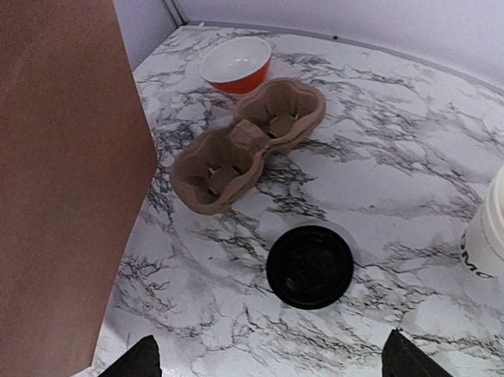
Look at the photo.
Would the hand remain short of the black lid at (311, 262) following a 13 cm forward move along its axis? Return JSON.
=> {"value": true}
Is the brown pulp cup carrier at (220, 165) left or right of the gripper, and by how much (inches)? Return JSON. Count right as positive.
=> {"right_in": -2.5}
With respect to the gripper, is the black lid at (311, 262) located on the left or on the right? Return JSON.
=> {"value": "right"}
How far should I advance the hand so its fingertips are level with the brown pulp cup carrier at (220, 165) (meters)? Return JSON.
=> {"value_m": 0.311}
